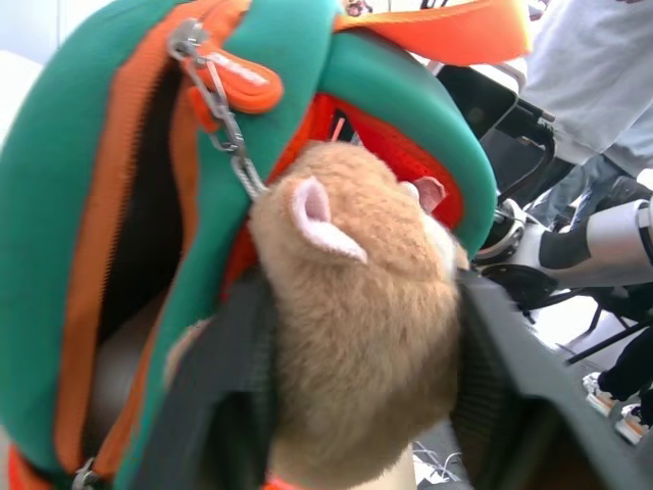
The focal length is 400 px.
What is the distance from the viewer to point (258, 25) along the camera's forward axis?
96 millimetres

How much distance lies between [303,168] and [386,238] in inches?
1.01

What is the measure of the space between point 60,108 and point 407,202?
7.9 cm

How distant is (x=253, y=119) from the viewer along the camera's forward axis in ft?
0.287

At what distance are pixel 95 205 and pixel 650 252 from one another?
35.5 centimetres

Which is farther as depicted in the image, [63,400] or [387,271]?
[63,400]

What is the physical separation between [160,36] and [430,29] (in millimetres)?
69

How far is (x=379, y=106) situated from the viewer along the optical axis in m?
0.102

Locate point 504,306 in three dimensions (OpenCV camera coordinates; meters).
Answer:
(0.032, 0.011, 0.073)

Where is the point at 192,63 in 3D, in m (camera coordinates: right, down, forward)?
(-0.029, -0.039, 0.086)

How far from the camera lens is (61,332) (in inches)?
3.92

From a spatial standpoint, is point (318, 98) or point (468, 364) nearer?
point (468, 364)

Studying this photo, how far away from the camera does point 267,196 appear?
0.268ft

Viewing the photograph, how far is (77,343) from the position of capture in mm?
102

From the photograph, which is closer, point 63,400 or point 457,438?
point 457,438

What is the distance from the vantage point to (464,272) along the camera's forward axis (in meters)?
0.085

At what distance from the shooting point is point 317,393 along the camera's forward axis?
7.2cm

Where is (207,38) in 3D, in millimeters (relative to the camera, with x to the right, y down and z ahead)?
(-27, -47, 91)

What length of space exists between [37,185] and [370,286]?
0.256 feet

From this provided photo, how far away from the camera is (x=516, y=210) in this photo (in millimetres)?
335

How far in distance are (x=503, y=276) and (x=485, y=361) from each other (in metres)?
0.330
